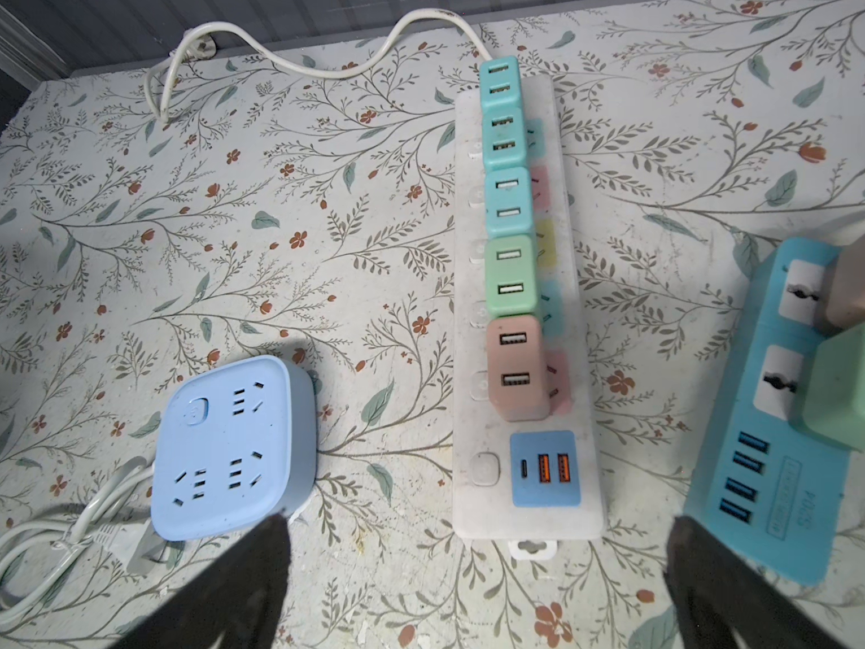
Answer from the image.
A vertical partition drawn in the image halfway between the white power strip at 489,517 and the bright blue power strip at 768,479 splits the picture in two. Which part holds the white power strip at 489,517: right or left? left
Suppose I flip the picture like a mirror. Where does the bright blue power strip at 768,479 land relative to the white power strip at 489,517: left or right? left
